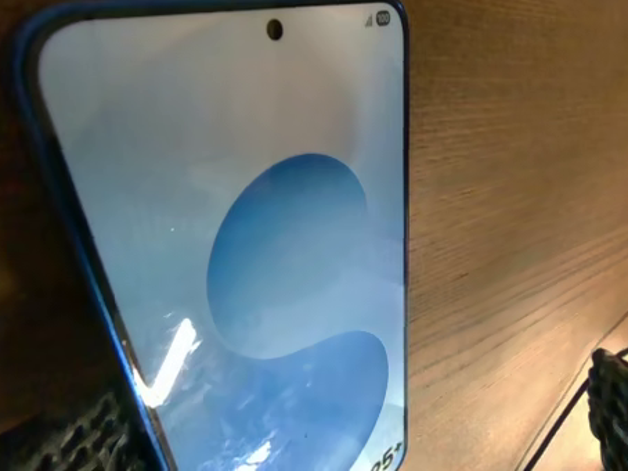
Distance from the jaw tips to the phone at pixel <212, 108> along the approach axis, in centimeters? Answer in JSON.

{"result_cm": 1.0}

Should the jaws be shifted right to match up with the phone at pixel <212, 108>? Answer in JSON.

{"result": false}

